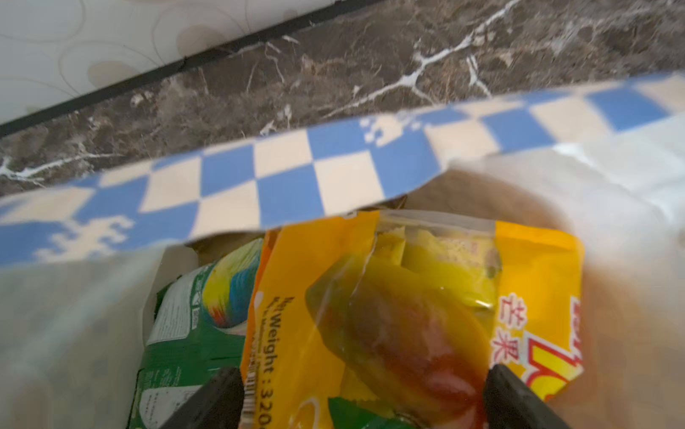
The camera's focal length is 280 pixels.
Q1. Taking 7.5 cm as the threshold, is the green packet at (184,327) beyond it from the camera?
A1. Yes.

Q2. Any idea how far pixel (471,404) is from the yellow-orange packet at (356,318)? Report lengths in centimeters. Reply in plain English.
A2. distance from pixel (471,404) to the yellow-orange packet at (356,318) is roughly 4.4 cm

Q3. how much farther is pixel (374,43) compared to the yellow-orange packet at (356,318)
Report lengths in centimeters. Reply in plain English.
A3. Along the optical axis, pixel (374,43) is offset behind the yellow-orange packet at (356,318) by 22.1 cm.

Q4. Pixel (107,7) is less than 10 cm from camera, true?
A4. No.

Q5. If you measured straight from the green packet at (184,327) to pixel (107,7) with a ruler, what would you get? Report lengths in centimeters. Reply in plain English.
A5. The distance from the green packet at (184,327) to pixel (107,7) is 31.0 cm.

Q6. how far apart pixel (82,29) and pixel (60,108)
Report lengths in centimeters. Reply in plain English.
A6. Measured point to point, pixel (82,29) and pixel (60,108) are 10.9 cm apart.

